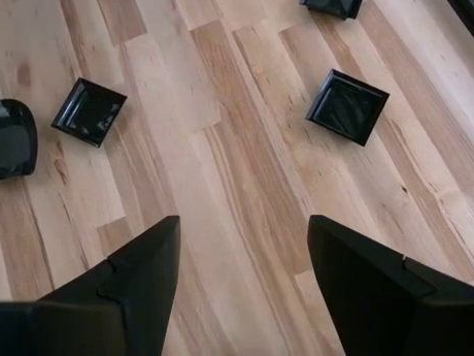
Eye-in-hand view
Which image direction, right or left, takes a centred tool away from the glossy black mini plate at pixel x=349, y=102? left
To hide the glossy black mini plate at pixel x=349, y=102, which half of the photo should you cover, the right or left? right
